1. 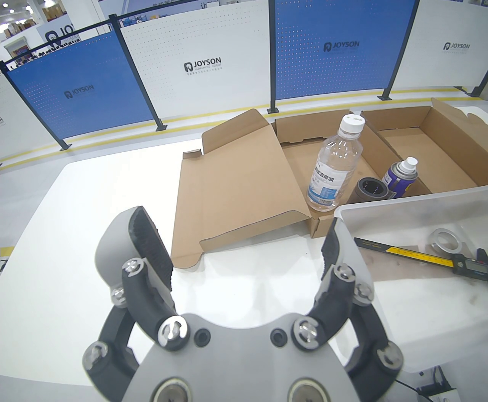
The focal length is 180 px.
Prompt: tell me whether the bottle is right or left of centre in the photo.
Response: Right.

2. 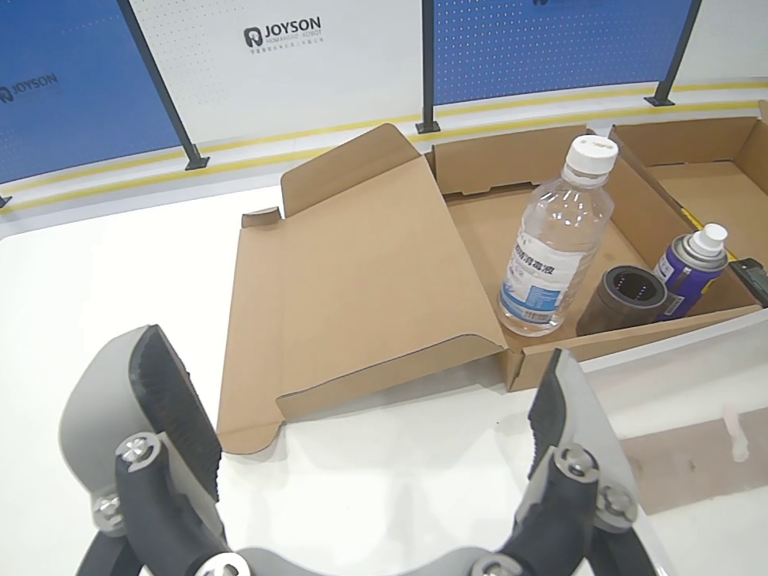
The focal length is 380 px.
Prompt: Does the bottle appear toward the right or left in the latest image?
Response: Right.

